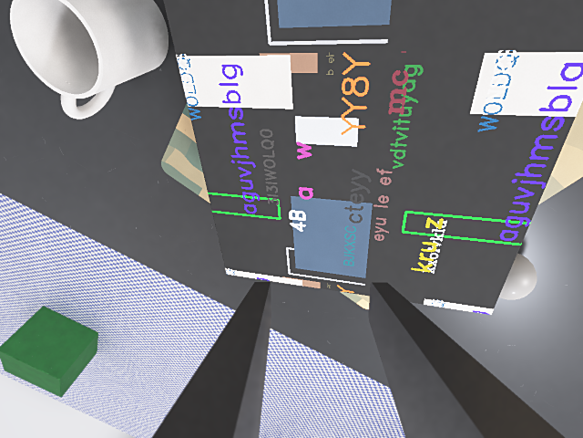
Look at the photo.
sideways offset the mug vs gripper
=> 185 millimetres to the left
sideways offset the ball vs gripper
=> 178 millimetres to the right
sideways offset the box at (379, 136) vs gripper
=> 38 millimetres to the right
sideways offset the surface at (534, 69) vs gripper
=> 102 millimetres to the right
